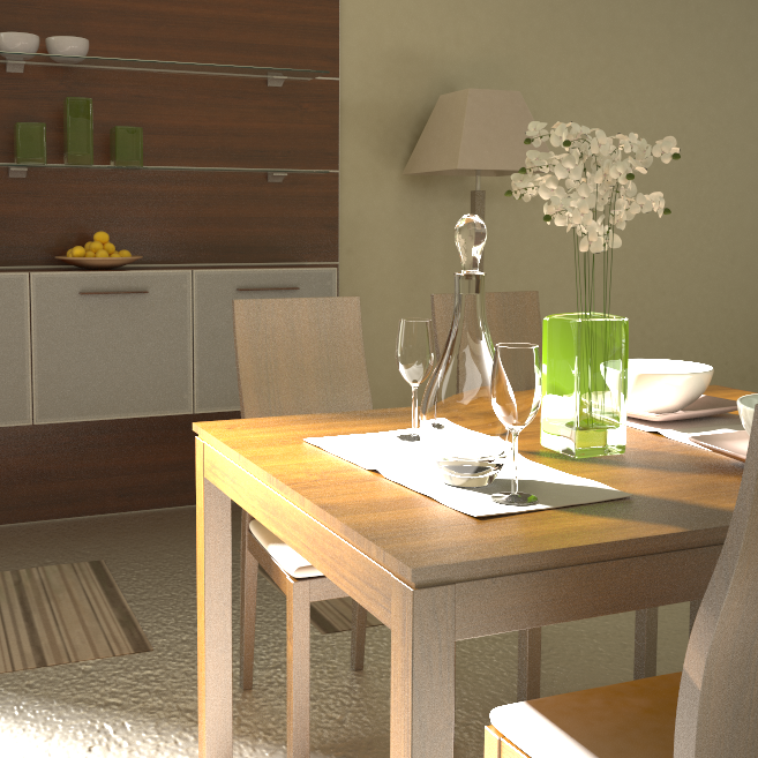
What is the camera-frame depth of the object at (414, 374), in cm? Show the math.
Opposite edges: (415, 319), (415, 441)
Physical size across the line of sight ~ 23.6 cm
Apparent size = 441 - 319 = 122 px
Focal length ~ 1020 px
Depth = focal length * physical size / apparent size = 1020 * 23.6 / 122 = 197.3 cm
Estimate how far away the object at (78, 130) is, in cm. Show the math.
Opposite edges: (78, 97), (78, 165)
Physical size across the line of sight ~ 26.3 cm
Apparent size = 165 - 97 = 68 px
Depth = focal length * physical size / apparent size = 1020 * 26.3 / 68 = 394.5 cm
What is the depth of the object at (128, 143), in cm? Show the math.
Opposite edges: (125, 125), (125, 166)
Physical size across the line of sight ~ 16.1 cm
Apparent size = 166 - 125 = 41 px
Depth = focal length * physical size / apparent size = 1020 * 16.1 / 41 = 400.5 cm
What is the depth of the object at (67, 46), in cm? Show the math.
Opposite edges: (45, 44), (89, 47)
Physical size across the line of sight ~ 16.7 cm
Apparent size = sqrt((89 - 45)**2 + (47 - 44)**2) = 44 px
Depth = focal length * physical size / apparent size = 1020 * 16.7 / 44 = 387.1 cm
